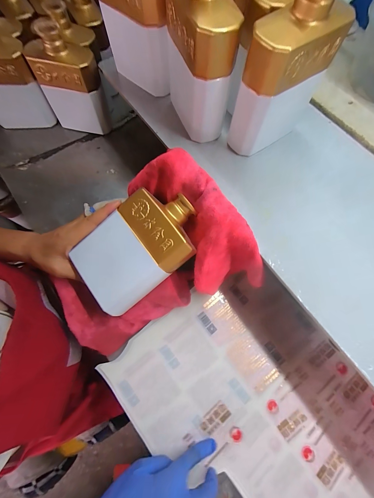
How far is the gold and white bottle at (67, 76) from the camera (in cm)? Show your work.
Edge pixels: (39, 18), (99, 134)
True span ≈ 26.4 cm
Span in pixels = √((99 - 39)² + (134 - 18)²) = 131 px
Focal length ≈ 220 px
Depth = focal length · true span / span in pixels = 220 · 26.4 / 131 = 44.3 cm
